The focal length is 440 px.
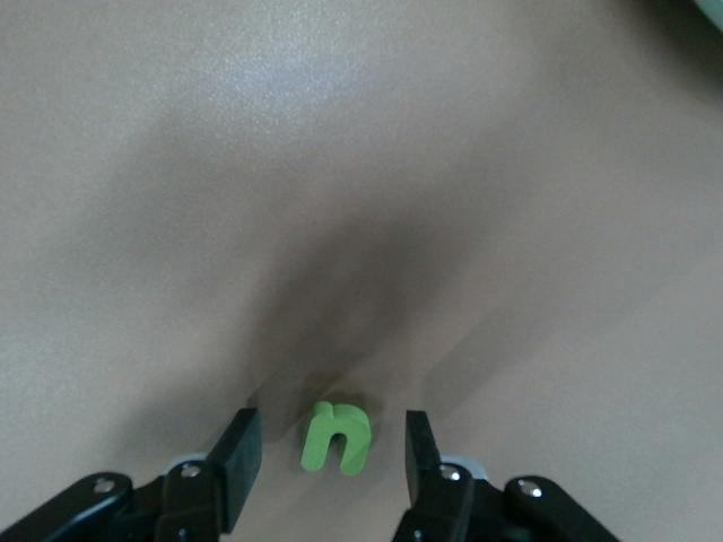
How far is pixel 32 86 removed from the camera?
12.2 cm

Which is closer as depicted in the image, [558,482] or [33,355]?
[33,355]

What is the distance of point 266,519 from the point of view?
0.550 feet

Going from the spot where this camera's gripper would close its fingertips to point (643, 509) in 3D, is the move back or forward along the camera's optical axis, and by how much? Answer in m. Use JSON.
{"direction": "forward", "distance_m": 0.026}

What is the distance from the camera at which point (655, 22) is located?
137 millimetres

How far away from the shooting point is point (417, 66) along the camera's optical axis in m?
0.133

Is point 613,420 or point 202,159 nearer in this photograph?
point 202,159

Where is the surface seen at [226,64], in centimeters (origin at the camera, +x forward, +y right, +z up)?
(12.6, -4.0, 6.1)

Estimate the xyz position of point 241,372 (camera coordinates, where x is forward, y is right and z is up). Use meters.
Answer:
(0.151, -0.043, -0.034)

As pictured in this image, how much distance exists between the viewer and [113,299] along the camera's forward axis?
13.9 cm

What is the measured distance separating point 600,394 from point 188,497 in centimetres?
15.2

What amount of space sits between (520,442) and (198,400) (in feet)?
0.406

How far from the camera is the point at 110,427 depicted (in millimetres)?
150

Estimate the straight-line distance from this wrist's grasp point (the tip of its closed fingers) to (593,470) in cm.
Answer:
11.1

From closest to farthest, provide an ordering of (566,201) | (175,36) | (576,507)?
(576,507) < (175,36) < (566,201)

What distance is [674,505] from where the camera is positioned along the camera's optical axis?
0.629ft

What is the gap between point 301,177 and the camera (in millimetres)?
137

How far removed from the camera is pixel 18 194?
5.04 inches

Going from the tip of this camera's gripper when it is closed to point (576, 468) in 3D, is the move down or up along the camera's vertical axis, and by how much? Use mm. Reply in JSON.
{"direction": "down", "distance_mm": 21}

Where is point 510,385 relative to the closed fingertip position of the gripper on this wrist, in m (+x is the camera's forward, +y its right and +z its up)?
(0.002, 0.066, 0.017)

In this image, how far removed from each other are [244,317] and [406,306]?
55mm

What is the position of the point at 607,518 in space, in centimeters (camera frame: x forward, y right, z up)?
(18.9, 10.6, -10.8)

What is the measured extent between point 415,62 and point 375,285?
0.234 ft

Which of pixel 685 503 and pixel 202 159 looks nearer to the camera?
pixel 202 159

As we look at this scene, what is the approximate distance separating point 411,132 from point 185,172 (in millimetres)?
71

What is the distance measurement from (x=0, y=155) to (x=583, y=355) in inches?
8.04

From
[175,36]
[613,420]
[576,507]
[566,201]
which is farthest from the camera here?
[613,420]
